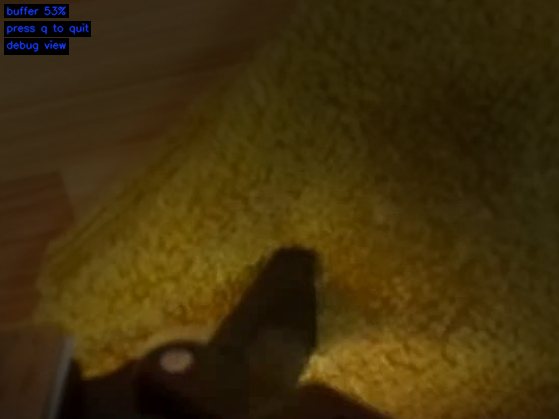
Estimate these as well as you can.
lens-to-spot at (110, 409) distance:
10.6 centimeters.
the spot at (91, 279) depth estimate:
14.3 centimeters.
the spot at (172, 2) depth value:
14.2 centimeters.
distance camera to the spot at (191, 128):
13.7 centimeters.
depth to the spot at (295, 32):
12.8 centimeters.
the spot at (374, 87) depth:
12.7 centimeters.
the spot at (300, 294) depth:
13.1 centimeters.
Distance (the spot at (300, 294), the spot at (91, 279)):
3.9 centimeters.
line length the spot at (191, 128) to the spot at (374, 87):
3.3 centimeters.
